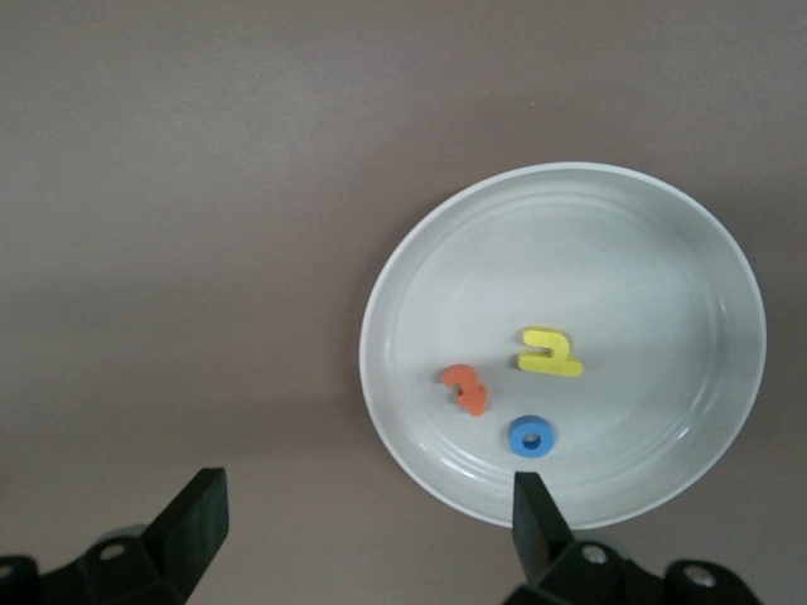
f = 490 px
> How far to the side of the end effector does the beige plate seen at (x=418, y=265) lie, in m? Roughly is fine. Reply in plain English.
For the fingers to line up with the beige plate seen at (x=418, y=265), the hand should shift 0.02 meters right.
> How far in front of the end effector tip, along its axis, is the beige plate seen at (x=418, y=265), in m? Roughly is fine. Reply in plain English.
The remaining forward travel before the fingers are even with the beige plate seen at (x=418, y=265) is 0.10 meters.
